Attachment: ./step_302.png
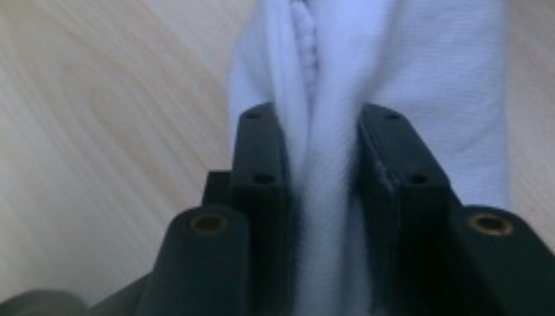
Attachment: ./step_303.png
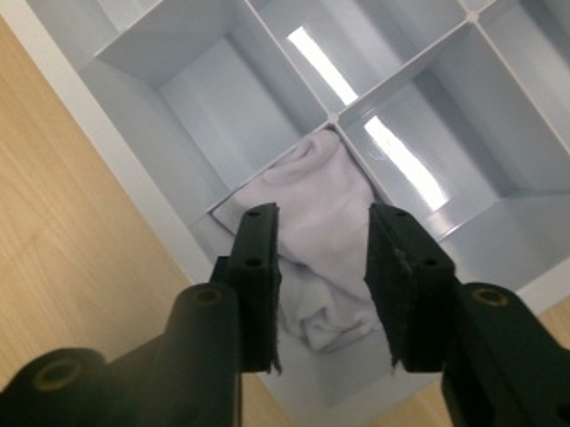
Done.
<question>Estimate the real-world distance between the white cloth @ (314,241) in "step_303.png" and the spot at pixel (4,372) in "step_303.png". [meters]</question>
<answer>About 0.200 meters.</answer>
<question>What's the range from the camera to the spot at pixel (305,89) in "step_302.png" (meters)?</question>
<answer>Looks like 0.113 meters.</answer>
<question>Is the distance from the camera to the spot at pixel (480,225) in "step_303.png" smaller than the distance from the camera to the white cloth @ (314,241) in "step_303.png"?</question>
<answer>no</answer>
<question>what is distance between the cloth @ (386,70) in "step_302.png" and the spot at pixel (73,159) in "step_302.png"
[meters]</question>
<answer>Best guess: 0.114 meters.</answer>
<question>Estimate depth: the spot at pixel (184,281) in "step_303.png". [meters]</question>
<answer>It's 0.203 meters away.</answer>
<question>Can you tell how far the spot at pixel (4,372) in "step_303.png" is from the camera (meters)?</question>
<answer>Somewhere near 0.217 meters.</answer>
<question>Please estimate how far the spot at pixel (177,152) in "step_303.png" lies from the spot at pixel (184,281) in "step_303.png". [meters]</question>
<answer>~0.075 meters</answer>
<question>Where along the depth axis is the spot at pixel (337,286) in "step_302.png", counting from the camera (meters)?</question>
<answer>Close to 0.095 meters.</answer>
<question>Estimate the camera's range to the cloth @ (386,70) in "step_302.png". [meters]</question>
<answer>That's 0.120 meters.</answer>
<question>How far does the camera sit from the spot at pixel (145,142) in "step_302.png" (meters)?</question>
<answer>It's roughly 0.173 meters from the lens.</answer>
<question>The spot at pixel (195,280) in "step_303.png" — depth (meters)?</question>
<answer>The camera is 0.120 meters from the spot at pixel (195,280) in "step_303.png".</answer>
